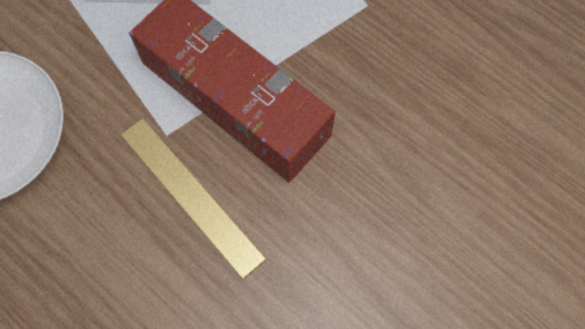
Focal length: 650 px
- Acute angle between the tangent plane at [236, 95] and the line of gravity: 90 deg
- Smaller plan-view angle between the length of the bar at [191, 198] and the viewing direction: 42 deg
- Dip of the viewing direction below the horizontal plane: 71 deg
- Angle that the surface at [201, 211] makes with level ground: 1 deg
